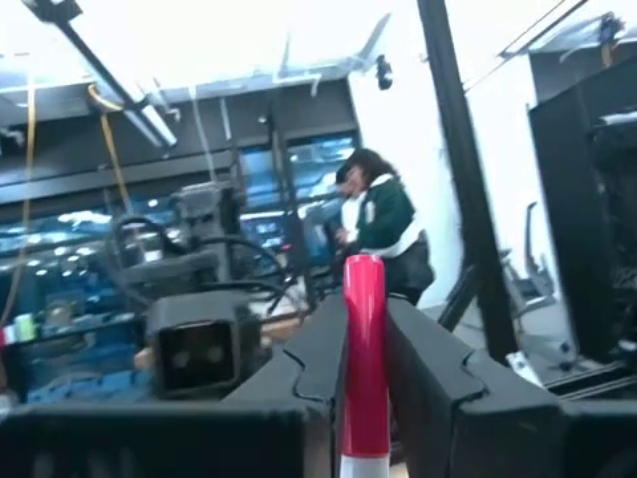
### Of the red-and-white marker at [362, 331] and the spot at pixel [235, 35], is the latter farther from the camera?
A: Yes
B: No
A: Yes

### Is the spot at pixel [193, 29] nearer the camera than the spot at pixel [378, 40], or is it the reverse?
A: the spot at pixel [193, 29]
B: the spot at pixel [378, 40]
A: the spot at pixel [193, 29]

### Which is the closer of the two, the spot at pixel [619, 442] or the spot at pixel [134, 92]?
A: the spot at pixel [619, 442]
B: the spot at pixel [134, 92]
A: the spot at pixel [619, 442]

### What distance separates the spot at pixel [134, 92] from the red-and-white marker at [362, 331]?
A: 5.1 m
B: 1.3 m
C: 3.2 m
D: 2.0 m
C: 3.2 m

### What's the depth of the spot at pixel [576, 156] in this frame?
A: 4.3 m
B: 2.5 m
B: 2.5 m

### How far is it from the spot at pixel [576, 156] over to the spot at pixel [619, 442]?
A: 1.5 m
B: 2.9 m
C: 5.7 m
B: 2.9 m

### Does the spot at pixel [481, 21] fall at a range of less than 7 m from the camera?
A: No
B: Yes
B: Yes

